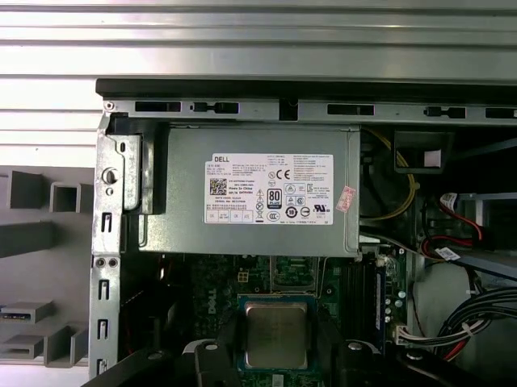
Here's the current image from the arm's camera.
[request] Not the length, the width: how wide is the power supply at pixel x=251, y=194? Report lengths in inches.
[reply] Roughly 3.0 inches
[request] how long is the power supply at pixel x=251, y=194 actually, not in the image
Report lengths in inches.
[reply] Roughly 4.5 inches
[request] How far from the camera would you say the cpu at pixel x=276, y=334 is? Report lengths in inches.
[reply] Roughly 5.9 inches
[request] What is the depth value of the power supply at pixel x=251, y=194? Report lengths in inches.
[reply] Roughly 7.6 inches
